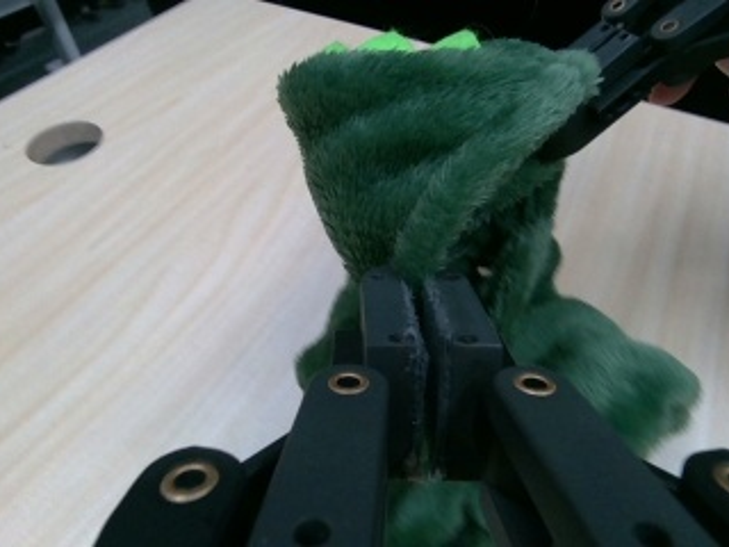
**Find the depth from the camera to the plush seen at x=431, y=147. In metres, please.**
The depth is 0.115 metres.

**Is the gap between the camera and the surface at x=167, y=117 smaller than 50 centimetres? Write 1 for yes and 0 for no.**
1

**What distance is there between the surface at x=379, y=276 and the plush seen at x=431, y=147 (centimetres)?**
Approximately 3.3 centimetres.

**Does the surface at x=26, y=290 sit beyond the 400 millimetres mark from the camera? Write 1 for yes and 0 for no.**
0

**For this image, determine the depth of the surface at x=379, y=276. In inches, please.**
4.4 inches, roughly.

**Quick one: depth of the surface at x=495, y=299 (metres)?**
Its depth is about 0.144 metres.

